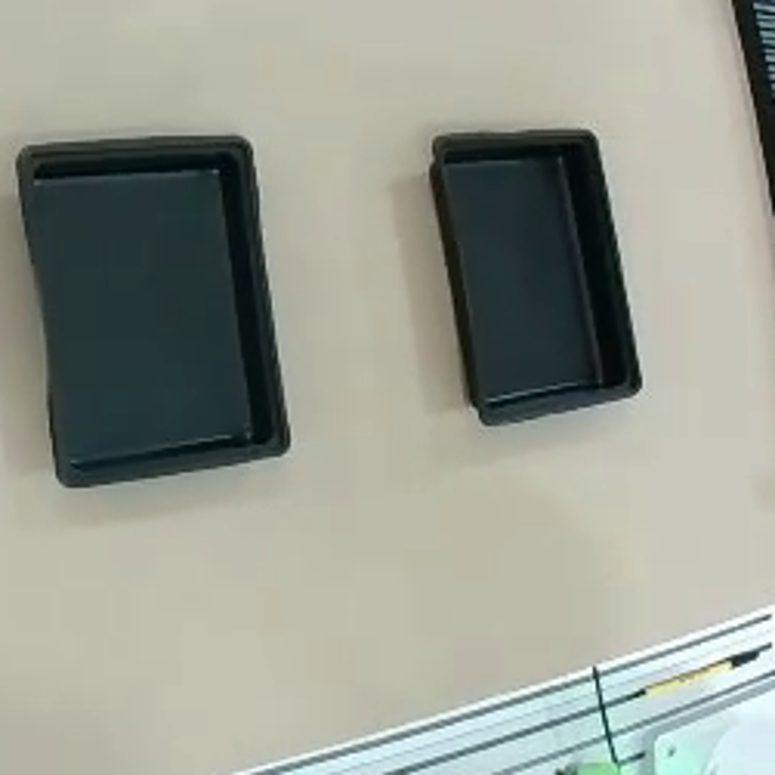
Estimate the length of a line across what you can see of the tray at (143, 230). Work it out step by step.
Physical span ≈ 13.2 cm
Edge pixels: (41, 319), (268, 289)
Apparent span = √((268 - 41)² + (319 - 289)²) = 229 px
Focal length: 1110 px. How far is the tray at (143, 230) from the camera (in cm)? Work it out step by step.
Distance from the camera = focal length · physical span / apparent span = 1110 · 13.2 / 229 = 64.0 cm
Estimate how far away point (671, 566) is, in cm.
79.5
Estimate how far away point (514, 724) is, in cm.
90.2
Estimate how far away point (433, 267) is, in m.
0.718
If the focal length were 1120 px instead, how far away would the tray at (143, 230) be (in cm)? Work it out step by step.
Distance from the camera = focal length · physical span / apparent span = 1120 · 13.2 / 229 = 64.6 cm
